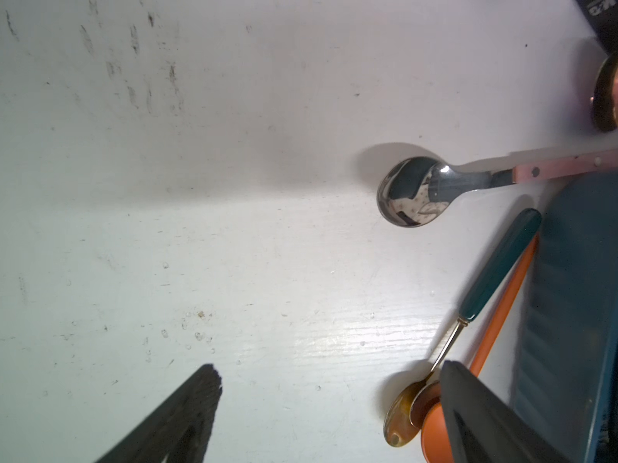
If the robot picked up the steel spoon at pixel (613, 114), which horizontal direction would it need to carry it to reach the green-handled spoon at pixel (400, 431)?
left
Looking from the steel spoon at pixel (613, 114) in the image, is the green-handled spoon at pixel (400, 431) up or down?
down
